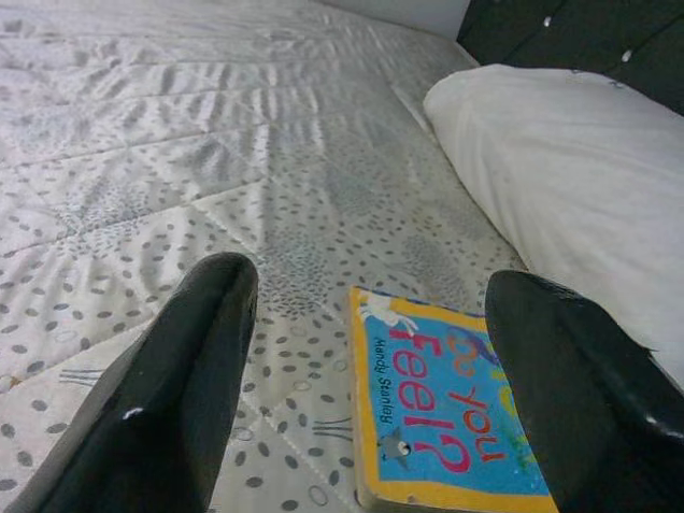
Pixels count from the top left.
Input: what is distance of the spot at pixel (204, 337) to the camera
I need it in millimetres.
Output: approximately 69 mm
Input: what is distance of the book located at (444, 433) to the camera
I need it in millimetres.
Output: approximately 284 mm
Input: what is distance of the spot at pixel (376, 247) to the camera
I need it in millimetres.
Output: approximately 426 mm
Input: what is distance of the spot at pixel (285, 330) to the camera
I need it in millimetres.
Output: approximately 316 mm
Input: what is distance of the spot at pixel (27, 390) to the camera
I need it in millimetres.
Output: approximately 236 mm
